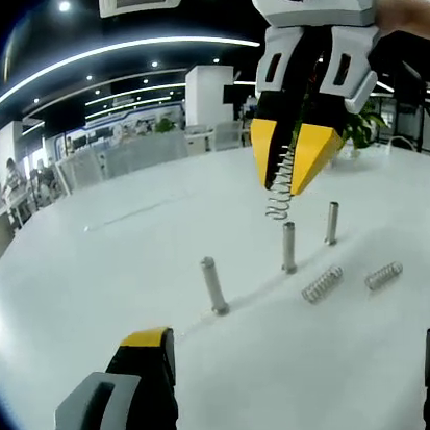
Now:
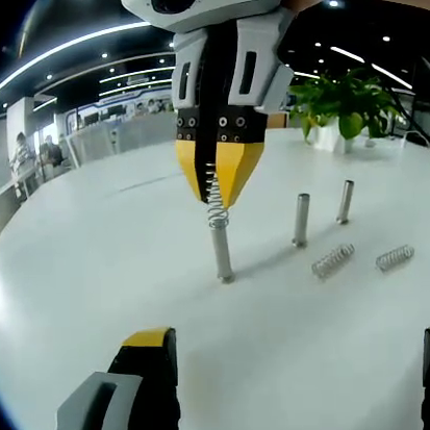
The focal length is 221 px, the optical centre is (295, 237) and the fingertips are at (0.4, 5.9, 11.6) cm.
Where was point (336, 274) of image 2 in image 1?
[327, 297]
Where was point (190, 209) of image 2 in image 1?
[182, 240]
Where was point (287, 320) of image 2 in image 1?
[281, 347]
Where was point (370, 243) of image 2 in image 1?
[358, 262]
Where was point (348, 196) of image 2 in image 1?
[334, 217]
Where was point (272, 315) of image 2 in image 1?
[266, 344]
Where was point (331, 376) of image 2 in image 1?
[327, 396]
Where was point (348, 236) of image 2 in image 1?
[336, 258]
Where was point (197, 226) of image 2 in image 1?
[190, 258]
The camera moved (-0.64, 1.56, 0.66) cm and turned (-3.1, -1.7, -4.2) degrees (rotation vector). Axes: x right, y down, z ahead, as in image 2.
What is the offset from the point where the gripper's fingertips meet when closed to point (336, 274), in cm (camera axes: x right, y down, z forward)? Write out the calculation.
In image 1: (327, 297)
Lens distortion: too large to triangulate
Depth ≈ 21.0 cm
Right of the camera ≈ 4.1 cm
Down from the camera ≈ 3.5 cm
Offset = (right, down, depth) - fingertips = (4.1, 3.5, 21.0) - (0.4, 5.9, 11.6) = (3.7, -2.4, 9.4) cm
Is that point where the fingertips would close? no
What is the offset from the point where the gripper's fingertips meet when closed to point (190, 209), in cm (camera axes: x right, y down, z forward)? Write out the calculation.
In image 1: (182, 240)
Lens distortion: too large to triangulate
Depth ≈ 30.0 cm
Right of the camera ≈ -15.6 cm
Down from the camera ≈ -4.1 cm
Offset = (right, down, depth) - fingertips = (-15.6, -4.1, 30.0) - (0.4, 5.9, 11.6) = (-16.0, -10.0, 18.4) cm
Is that point where the fingertips would close? no
